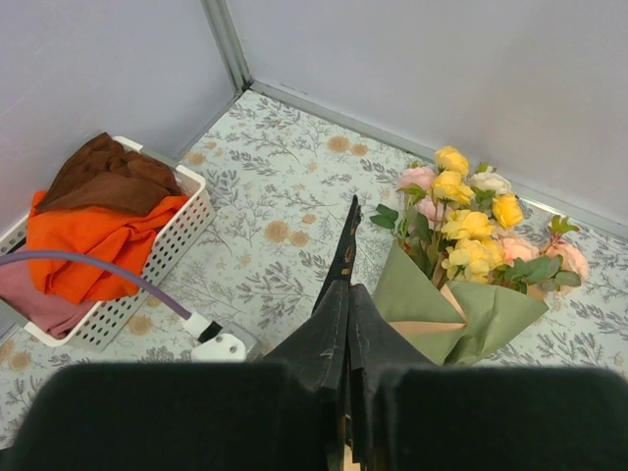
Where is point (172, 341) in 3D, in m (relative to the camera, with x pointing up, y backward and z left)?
(-0.151, -0.617, 0.199)

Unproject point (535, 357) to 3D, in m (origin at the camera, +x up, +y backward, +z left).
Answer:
(-0.163, -0.537, -0.294)

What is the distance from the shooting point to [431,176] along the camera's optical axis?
2.054ft

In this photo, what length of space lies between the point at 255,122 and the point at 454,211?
0.42 metres

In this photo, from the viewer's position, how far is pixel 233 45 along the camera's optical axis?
0.81 meters

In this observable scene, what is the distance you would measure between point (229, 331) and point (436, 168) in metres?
0.47

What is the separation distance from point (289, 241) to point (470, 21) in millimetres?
396

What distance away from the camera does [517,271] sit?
1.794ft

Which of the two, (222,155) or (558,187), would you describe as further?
(222,155)

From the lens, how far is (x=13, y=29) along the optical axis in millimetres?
545

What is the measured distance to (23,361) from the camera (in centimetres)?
63.2

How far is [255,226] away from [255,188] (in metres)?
0.07

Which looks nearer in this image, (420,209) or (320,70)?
(420,209)

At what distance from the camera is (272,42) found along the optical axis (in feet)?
2.49

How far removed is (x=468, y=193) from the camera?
578 millimetres

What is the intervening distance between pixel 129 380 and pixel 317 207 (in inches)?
26.29

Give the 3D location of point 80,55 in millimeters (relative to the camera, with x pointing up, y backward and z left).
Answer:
(252, -622, 325)

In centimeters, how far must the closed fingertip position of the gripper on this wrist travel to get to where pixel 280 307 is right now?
48.4

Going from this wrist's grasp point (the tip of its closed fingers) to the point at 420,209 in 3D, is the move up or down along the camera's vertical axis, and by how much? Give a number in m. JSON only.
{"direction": "up", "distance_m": 0.058}

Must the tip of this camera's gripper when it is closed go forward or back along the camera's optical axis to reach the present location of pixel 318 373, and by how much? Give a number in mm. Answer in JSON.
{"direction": "back", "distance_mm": 75}

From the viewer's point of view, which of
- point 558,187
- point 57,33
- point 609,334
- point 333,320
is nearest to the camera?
point 333,320

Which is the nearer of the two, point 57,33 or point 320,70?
point 57,33

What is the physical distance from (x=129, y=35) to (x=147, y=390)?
75.5 centimetres

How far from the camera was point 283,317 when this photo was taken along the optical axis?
2.013ft

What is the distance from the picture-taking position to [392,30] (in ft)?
1.95

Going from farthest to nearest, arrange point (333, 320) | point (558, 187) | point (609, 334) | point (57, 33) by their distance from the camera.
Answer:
1. point (558, 187)
2. point (57, 33)
3. point (609, 334)
4. point (333, 320)

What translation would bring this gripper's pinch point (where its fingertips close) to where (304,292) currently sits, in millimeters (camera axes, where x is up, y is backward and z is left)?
(-64, -479, 25)
